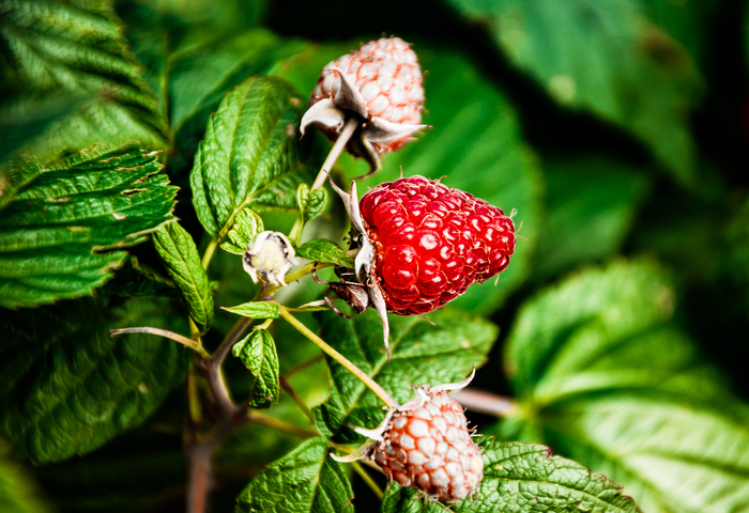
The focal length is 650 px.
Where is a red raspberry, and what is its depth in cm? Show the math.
Pixel: (432, 242)
Endpoints: (367, 234), (514, 250)
Span in the image = sqrt((514 - 367)**2 + (250 - 234)**2) = 148 px
Real span ~ 2.1 cm
Distance = focal length * real span / span in the image = 650 * 2.1 / 148 = 9.2 cm
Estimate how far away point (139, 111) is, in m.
0.108
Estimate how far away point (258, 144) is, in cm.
10.4
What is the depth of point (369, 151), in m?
0.104
